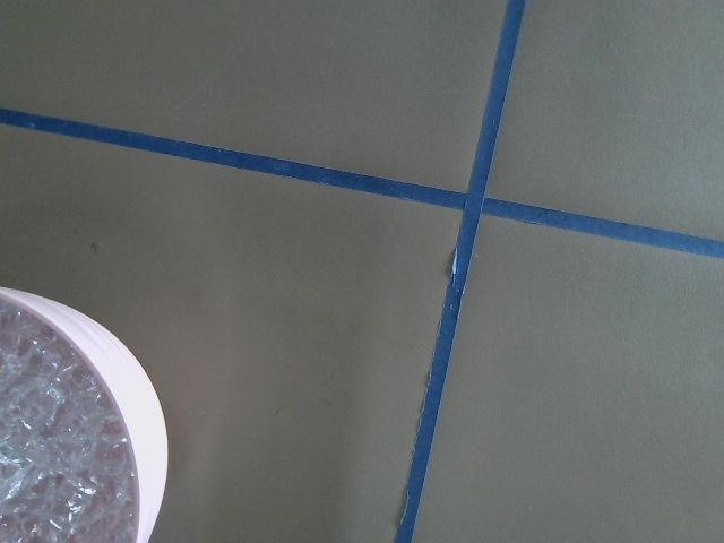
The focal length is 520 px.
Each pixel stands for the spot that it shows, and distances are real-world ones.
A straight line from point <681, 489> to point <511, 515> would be 4.0 inches long.
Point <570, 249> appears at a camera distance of 12.4 inches.
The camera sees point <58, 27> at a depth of 13.4 inches.
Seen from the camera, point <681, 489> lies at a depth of 12.4 inches.
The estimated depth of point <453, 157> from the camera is 12.6 inches.
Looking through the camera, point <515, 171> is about 12.5 inches away.
